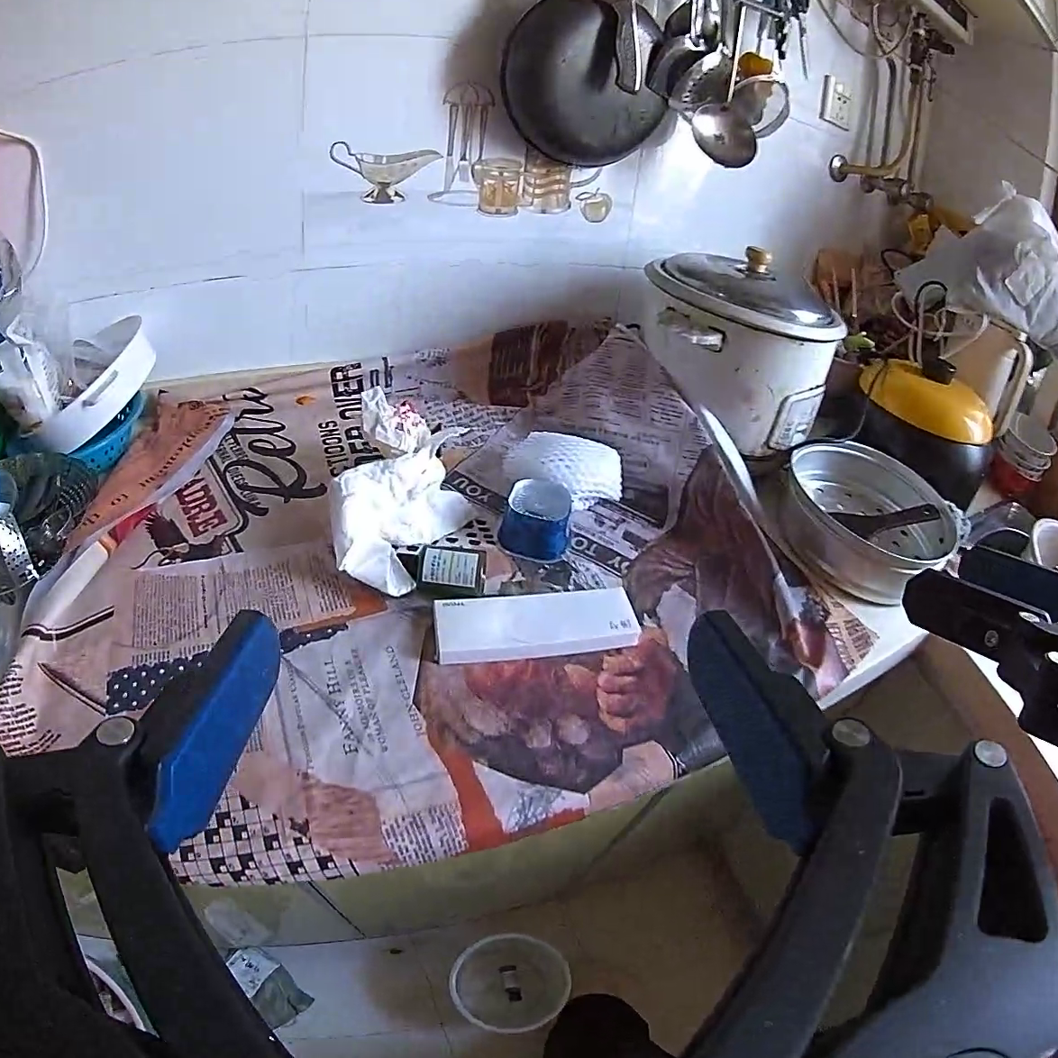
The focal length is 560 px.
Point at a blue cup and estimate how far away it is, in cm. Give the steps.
Location: (537, 518)
Edge pixels: (529, 560), (543, 478)
Size in the image = sqrt((543 - 529)^2 + (560 - 478)^2) = 83 px
Real size: about 7.7 cm
Depth = focal length * real size / size in the image = 560 * 7.7 / 83 = 52.0 cm
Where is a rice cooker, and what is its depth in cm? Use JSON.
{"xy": [744, 356], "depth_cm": 52.1}
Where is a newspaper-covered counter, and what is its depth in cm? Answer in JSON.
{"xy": [339, 743], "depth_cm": 32.8}
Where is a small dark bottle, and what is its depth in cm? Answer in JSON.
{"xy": [451, 570], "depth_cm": 42.3}
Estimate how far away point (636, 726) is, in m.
0.354
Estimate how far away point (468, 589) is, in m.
0.424
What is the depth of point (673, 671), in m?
0.394
